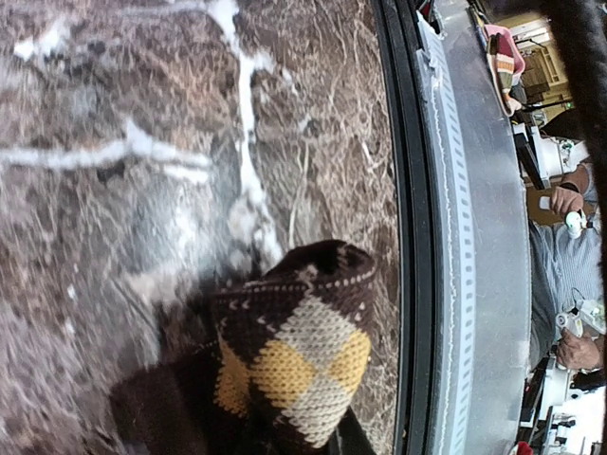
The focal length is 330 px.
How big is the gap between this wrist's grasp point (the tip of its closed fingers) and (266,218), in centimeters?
6.0

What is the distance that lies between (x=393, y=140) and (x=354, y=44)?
62mm

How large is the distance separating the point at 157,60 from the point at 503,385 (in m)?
0.47

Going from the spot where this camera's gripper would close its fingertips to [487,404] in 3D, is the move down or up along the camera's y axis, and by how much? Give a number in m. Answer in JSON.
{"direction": "down", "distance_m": 0.140}

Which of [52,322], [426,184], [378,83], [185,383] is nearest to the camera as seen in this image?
[52,322]

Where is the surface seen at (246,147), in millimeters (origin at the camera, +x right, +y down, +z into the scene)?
(-17, -28, 109)

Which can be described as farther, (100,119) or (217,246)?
(217,246)

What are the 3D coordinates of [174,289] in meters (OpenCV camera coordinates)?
(-0.034, 0.017, 0.086)

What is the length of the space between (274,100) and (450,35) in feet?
1.16

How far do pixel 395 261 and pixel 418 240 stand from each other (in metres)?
0.03

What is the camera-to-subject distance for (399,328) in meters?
0.16

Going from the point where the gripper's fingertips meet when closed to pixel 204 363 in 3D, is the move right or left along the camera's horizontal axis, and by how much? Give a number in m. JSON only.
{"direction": "left", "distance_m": 0.029}

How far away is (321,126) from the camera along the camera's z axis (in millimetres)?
136

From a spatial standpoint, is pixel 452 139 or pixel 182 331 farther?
pixel 452 139

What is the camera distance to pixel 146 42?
85mm

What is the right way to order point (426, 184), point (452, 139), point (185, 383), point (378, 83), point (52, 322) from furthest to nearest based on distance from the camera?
point (452, 139) > point (426, 184) > point (378, 83) > point (185, 383) > point (52, 322)

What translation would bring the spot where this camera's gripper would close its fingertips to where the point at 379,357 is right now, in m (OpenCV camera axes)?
(0.039, 0.011, 0.058)

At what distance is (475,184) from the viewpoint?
0.27 metres

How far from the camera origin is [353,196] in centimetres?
14.5

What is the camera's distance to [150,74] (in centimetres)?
8.6

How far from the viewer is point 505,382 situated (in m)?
0.34

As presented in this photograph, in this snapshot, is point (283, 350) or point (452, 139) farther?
point (452, 139)

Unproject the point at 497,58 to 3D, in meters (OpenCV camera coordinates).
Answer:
(0.360, -0.305, 0.450)

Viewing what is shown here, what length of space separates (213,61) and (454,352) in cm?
23.0

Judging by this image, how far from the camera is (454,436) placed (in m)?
0.21

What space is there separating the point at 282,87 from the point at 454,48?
0.33 m

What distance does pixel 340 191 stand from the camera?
140 mm
